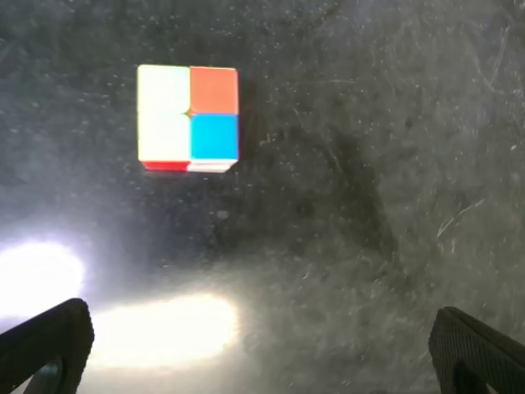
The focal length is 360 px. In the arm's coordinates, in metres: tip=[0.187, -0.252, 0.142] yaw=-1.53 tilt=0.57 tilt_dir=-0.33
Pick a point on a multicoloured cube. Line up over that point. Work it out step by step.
Multicoloured cube: at (187, 116)
Where the gripper would land: (215, 253)
Error right in the image ~ -0.021 m
Error up in the image ~ 0.077 m
Image right, in the arm's axes = (cos(yaw), sin(yaw)) = (cos(-1.53), sin(-1.53)) = (0.041, -0.999)
Image up, in the arm's axes = (-sin(yaw), cos(yaw)) = (0.999, 0.041)
Move = error right * image right + error up * image up = -0.021 * (0.041, -0.999) + 0.077 * (0.999, 0.041) = (0.076, 0.024) m
New position = tip + move = (0.187, -0.252) + (0.076, 0.024) = (0.263, -0.228) m
Distance to move = sqrt(0.076**2 + 0.024**2) = 0.080 m
Lined up before the move (within 0.02 m)? 0.080 >= 0.02, so no
